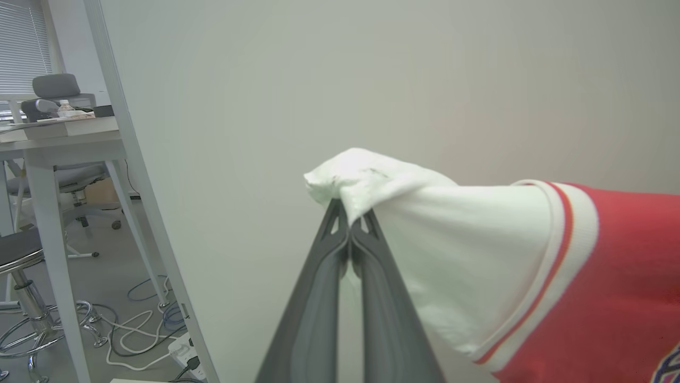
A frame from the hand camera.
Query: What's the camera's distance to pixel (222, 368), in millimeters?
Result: 467
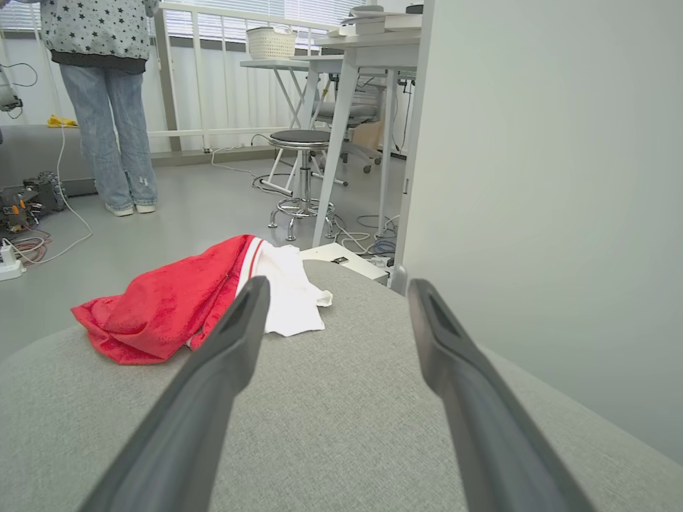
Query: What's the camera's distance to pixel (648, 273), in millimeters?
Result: 450
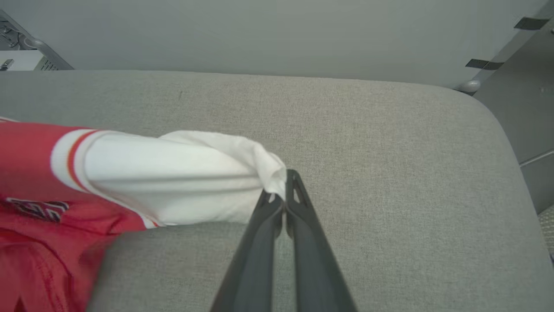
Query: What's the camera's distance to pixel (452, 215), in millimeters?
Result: 223
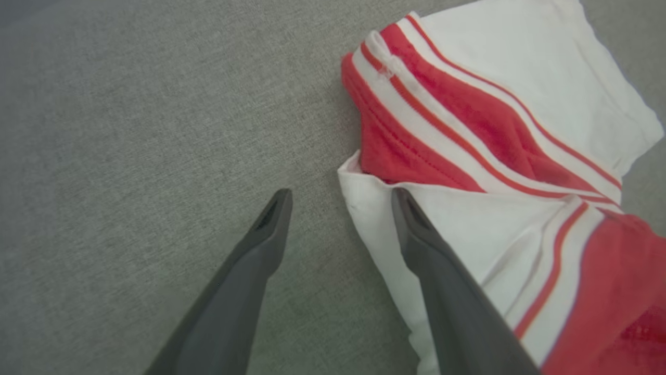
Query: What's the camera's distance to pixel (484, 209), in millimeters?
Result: 103
